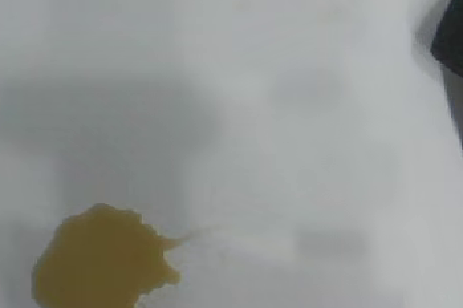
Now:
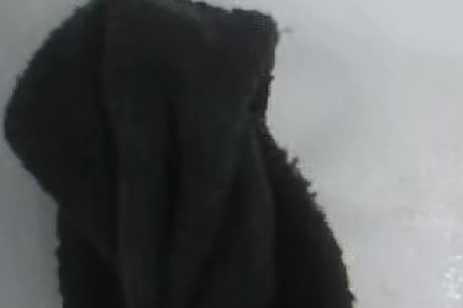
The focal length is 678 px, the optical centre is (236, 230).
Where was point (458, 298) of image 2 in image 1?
out of view
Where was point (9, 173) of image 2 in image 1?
[426, 84]
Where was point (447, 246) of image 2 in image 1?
out of view
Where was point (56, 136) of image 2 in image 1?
out of view
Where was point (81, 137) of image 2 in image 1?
out of view
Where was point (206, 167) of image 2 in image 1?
out of view
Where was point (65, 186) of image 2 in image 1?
out of view
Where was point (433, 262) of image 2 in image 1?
out of view
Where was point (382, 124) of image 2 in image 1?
out of view
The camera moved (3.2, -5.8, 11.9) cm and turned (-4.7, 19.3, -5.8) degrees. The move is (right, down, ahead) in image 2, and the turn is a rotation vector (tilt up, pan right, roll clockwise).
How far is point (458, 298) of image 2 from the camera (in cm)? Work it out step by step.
In image 1: out of view, so can't triangulate
Depth ≈ 12.9 cm
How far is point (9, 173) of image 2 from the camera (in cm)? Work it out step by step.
In image 1: (426, 84)
Lens distortion: small
Without the rotation = (426, 84) rotated by (4.7, -19.3, 5.8) degrees = (211, 39)
Parallax in x = 211 - 9 = 202 px
Pixels from centre = 211 - 236 = -25 px
Depth = (focal length × move right - pixels from centre × move ahead) / parallax = (678 × 3.2 - (-25) × 11.9) / 202 = (2169.6 - (-297.5)) / 202 = 2467.1 / 202 = 12.2 cm
